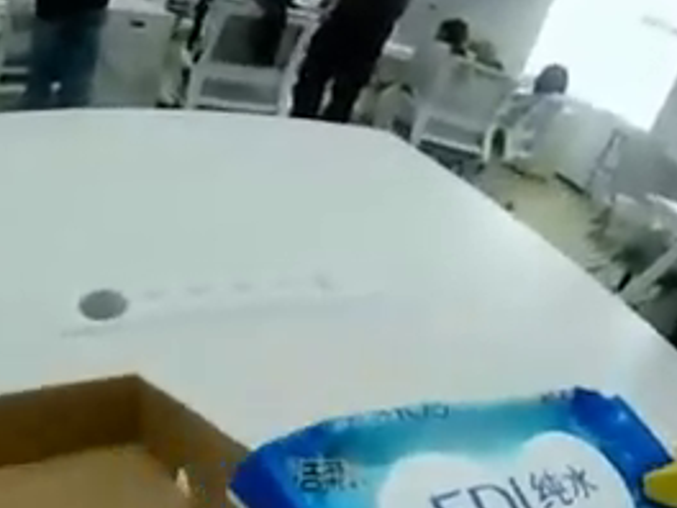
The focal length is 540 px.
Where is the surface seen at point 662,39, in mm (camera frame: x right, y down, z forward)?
(2883, -2195, 4153)

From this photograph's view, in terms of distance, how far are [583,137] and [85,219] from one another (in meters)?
5.005

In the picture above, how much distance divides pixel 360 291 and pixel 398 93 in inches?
108.71

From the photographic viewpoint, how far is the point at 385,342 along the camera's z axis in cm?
46.8

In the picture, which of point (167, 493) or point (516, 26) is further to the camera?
point (516, 26)

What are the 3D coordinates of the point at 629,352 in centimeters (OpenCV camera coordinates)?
(36.1, 10.9, 59.6)

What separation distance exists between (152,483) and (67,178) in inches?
19.22

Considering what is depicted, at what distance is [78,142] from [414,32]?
242.52 inches

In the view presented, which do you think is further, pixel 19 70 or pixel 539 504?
pixel 19 70

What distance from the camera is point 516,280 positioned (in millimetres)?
676

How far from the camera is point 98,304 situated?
41.2cm

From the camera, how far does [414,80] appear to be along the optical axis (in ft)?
10.005

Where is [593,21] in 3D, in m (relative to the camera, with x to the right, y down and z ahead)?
(2.418, -2.474, 4.680)

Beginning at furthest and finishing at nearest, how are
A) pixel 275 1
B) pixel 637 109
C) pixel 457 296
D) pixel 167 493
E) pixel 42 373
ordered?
pixel 637 109
pixel 275 1
pixel 457 296
pixel 42 373
pixel 167 493

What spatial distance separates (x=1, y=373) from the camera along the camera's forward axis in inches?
12.47

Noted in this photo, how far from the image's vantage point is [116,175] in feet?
2.086

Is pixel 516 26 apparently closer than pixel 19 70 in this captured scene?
No

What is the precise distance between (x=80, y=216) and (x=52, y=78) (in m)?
2.277

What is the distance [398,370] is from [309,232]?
0.237 m

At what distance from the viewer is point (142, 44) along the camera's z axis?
260.5 centimetres

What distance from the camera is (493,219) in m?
0.866

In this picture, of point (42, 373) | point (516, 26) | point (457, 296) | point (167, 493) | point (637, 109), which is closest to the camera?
point (167, 493)

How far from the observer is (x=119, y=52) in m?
2.554
